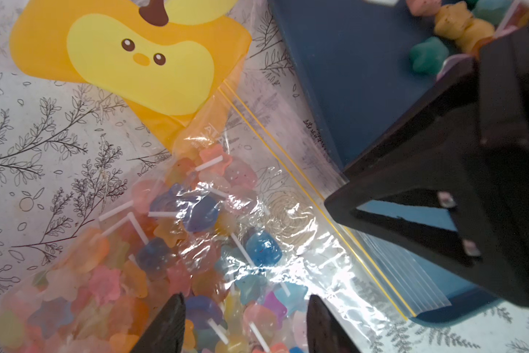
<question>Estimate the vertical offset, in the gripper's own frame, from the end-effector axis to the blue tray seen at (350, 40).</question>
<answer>Shift 8.2 centimeters up.</answer>
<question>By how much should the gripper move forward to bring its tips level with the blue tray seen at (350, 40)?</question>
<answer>About 13.5 centimeters along the axis.</answer>
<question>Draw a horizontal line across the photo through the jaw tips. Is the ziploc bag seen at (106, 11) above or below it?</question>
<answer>In the photo, the ziploc bag seen at (106, 11) is above the jaw tips.</answer>
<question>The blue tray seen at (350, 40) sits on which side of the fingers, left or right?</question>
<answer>right</answer>
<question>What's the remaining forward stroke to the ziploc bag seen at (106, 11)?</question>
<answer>10.5 centimeters in the pointing direction.</answer>
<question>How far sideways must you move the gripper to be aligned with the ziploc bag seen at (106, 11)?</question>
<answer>8.3 centimeters left or so.</answer>
